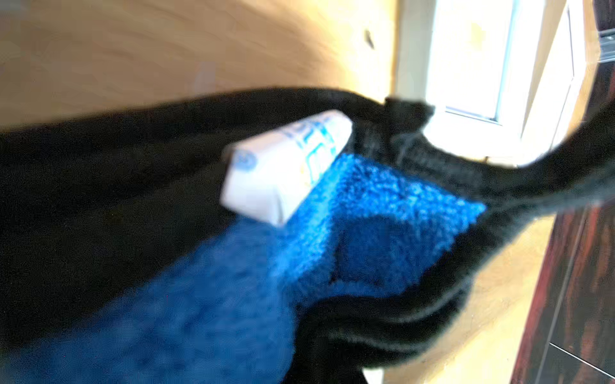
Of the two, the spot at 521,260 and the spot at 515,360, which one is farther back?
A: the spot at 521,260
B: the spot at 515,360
B

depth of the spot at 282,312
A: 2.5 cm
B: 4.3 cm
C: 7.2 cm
C

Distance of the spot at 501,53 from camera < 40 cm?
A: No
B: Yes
B

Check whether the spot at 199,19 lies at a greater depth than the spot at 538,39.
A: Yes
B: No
B

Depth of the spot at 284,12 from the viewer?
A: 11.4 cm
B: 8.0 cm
B

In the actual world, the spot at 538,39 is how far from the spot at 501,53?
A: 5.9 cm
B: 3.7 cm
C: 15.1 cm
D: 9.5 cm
A

